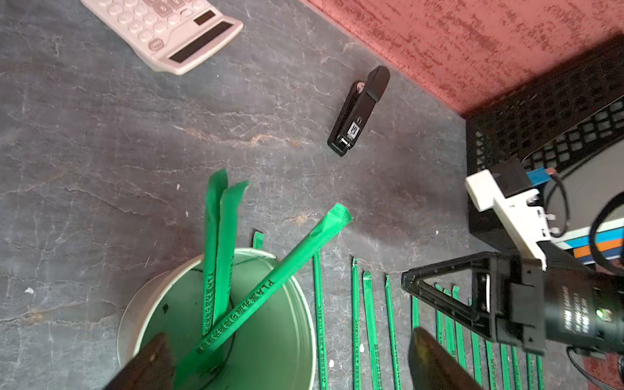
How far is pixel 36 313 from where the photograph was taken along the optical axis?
0.766ft

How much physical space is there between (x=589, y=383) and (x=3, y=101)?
42.05 inches

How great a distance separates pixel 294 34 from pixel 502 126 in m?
0.45

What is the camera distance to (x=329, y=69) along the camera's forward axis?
1.630ft

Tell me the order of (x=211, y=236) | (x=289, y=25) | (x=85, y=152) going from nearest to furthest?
(x=211, y=236) → (x=85, y=152) → (x=289, y=25)

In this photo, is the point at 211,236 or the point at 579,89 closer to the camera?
the point at 211,236

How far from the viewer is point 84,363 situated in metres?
0.24

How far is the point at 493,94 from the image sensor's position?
664 millimetres

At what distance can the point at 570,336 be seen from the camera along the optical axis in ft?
0.82

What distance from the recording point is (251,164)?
37.3cm

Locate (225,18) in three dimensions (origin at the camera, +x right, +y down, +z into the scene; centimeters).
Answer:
(-11.0, -21.0, 36.5)

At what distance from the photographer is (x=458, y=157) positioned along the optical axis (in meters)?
0.65

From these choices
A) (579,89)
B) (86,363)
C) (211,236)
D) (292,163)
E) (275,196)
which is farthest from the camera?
(579,89)

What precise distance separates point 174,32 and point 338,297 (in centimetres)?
36.0

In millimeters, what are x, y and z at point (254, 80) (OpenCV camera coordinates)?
(-81, -149, 407)

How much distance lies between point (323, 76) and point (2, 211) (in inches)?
16.52

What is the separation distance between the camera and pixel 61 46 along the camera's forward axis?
28.3cm

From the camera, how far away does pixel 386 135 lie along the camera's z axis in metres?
0.53

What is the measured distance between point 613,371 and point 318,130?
2.636 ft

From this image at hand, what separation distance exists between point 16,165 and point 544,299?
44.8 cm

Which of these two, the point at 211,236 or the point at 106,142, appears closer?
the point at 211,236

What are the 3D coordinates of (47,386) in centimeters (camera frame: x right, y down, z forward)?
(-20.5, 13.9, 22.9)

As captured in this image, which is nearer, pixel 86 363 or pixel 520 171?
pixel 86 363
